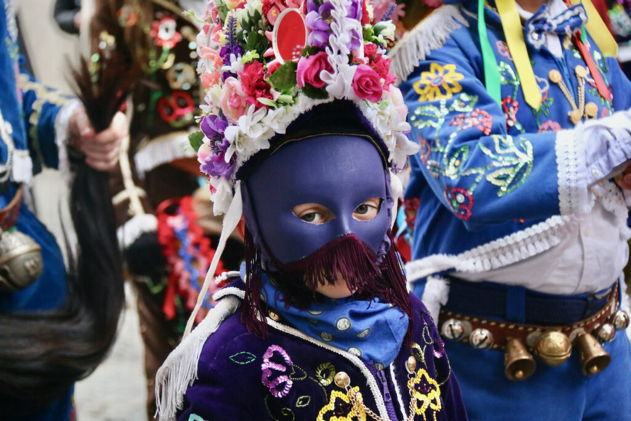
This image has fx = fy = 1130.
Prompt: Is the purple mask farther from the camera than the bell on belt at (517, 360), or is it the other way around?
A. the bell on belt B. the purple mask
Response: A

Prompt: Distance from the blue costume sleeve at (475, 146) to the bell on belt at (517, 360)?
A. 2.8 feet B. 1.7 feet C. 1.1 feet
Response: C

Prompt: How far away from the viewer does pixel (592, 281) sit?
A. 5.4 feet B. 3.2 feet
Response: A

Prompt: I need to know which of pixel (501, 79) and the blue neck scarf is farther from the camera.
A. the blue neck scarf B. pixel (501, 79)
Response: B

Prompt: Which is the more distant of the blue costume sleeve at (475, 146) and the fringed hair piece?
A. the fringed hair piece B. the blue costume sleeve
Response: B

Prompt: How far does the leather belt at (525, 329) lie from the point of view of this shot?
A. 0.5 feet B. 5.4 feet C. 2.5 feet D. 1.1 feet
Response: B

Prompt: Which of these two is further from the camera: pixel (370, 89), pixel (93, 354)?
A. pixel (93, 354) B. pixel (370, 89)
Response: A

Prompt: Q: distance between the purple mask at (321, 185) and the blue neck scarf at (346, 324)?
A. 0.4 feet B. 0.6 feet
Response: B

